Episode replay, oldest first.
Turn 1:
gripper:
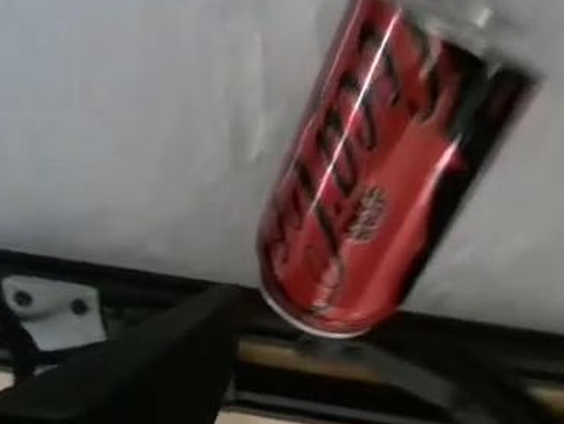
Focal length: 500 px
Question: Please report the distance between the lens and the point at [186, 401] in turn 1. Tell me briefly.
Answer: 8.5 cm.

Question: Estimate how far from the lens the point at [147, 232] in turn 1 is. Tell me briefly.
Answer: Roughly 26.1 cm.

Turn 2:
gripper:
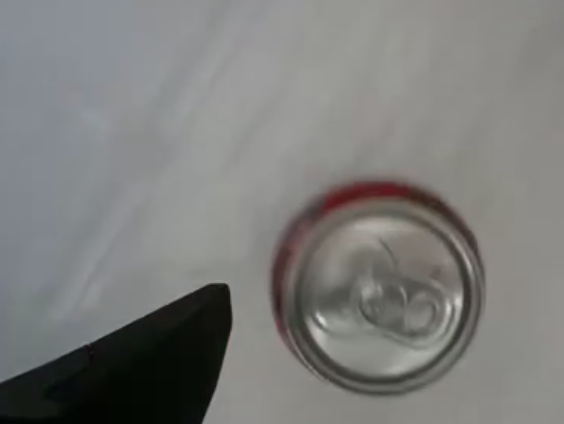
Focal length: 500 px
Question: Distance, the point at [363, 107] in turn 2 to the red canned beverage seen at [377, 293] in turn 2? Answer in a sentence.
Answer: I'd say 9.6 cm.

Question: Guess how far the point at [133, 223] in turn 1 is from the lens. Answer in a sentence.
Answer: It's about 26.0 cm away.

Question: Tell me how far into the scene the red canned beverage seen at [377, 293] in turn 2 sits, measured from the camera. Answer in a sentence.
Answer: It's about 25.6 cm away.

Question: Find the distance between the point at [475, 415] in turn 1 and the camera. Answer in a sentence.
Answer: I'd estimate 20.6 cm.

